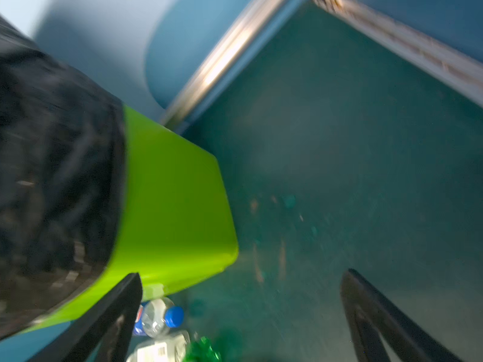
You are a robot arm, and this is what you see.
[request] Euclidean distance, fingertips → the lime-green bin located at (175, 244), in cm?
[reply] Something like 18.2 cm.
